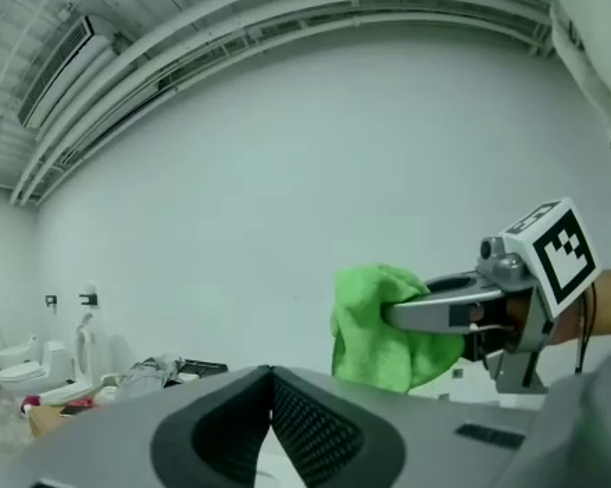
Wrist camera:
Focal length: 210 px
> How much farther into the scene does the point at column 281, row 125 lie than the point at column 325, row 337 in cm?
About 17.5 centimeters.
> At what distance from the camera does the point at column 185, row 322 appear in cm?
About 97.7 centimeters.
> What's the camera's distance to the point at column 161, row 259 in cm?
About 105.6 centimeters.
> Let me know the depth of the point at column 154, row 248. Give it in cm.
About 107.5 centimeters.
> Give the 3D distance separating the point at column 161, row 259 and the point at column 325, row 337. Give it in cm.
About 101.6 centimeters.
> Please give distance of the point at column 281, row 125 from the point at column 185, row 322. Give it in cm.
About 119.1 centimeters.
> Depth of the point at column 261, row 247 from the viewer in cm?
About 95.8 centimeters.
> i need the depth for the point at column 246, row 236
Give it in cm.
About 97.8 centimeters.
